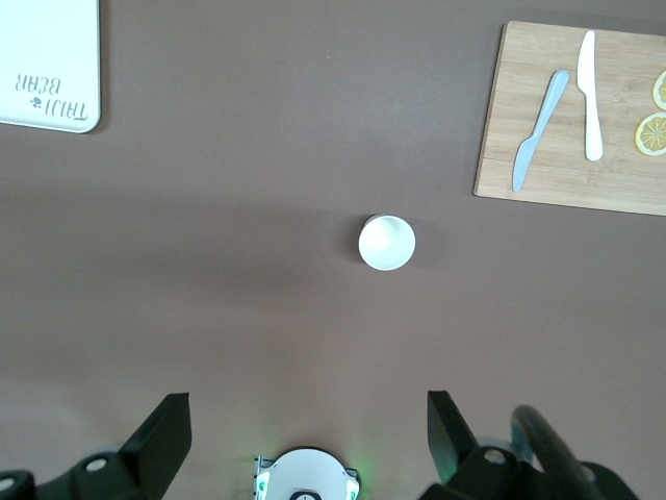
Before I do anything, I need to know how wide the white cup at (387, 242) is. The white cup at (387, 242) is roughly 7.8 cm across.
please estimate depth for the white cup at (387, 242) The white cup at (387, 242) has a depth from the camera of 60.8 cm.
